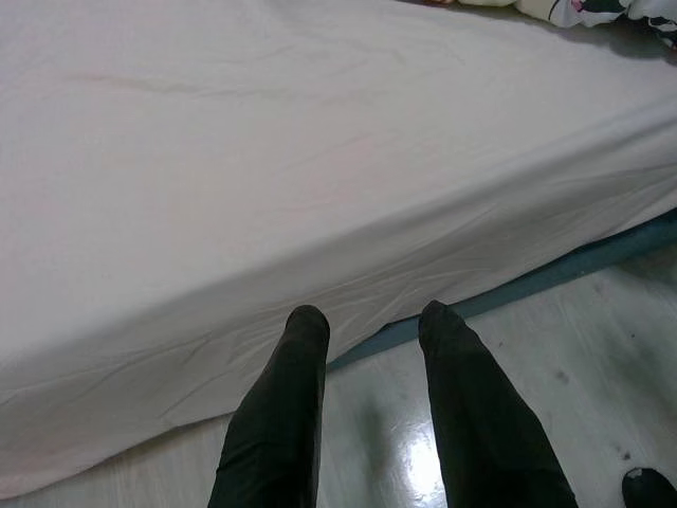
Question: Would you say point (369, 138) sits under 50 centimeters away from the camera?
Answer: Yes

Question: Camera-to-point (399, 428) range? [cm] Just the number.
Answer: 65.4

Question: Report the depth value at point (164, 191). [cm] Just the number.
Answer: 33.8

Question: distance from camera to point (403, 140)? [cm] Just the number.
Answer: 34.1

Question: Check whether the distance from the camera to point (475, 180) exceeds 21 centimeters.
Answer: Yes

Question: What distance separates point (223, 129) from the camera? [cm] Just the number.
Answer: 35.7

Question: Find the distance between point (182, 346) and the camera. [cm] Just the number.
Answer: 34.8

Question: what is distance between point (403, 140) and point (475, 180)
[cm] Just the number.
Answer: 6.4

